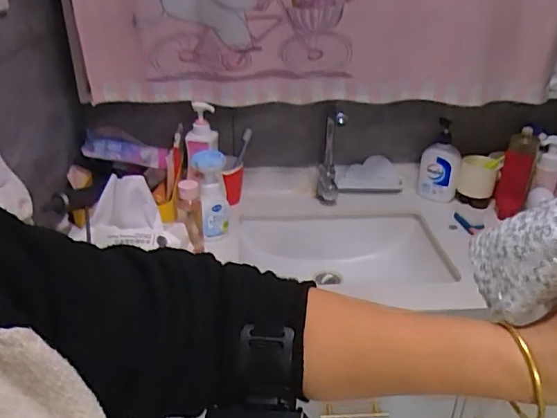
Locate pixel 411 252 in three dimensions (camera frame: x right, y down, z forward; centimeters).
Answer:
(31.4, 10.3, 120.8)

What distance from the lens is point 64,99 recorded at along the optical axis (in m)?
1.080

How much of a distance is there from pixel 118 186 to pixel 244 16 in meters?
0.399

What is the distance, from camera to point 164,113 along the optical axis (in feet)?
3.711

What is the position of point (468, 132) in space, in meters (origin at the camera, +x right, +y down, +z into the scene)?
(0.472, -0.190, 1.266)

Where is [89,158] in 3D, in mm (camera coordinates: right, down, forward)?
(-420, -111, 1131)

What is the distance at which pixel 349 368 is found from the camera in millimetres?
323

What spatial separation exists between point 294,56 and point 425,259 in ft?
1.808

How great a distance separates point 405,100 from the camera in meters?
1.069

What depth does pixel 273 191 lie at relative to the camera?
134.0cm

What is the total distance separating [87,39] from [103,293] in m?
0.878

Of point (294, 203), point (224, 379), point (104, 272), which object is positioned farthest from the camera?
point (294, 203)

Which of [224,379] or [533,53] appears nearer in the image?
[224,379]

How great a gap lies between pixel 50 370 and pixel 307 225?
3.381 feet

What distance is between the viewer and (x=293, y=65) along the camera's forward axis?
1.041 m

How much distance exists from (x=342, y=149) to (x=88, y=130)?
23.42 inches

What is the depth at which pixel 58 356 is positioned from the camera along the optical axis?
225mm

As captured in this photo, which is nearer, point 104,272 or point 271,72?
point 104,272

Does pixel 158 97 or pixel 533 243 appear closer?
pixel 533 243

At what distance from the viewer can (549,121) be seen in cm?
116.9

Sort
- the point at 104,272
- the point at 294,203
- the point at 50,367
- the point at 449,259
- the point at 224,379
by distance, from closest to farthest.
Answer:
the point at 50,367
the point at 104,272
the point at 224,379
the point at 449,259
the point at 294,203

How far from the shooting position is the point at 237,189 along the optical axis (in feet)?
4.082

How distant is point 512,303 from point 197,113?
0.897 m
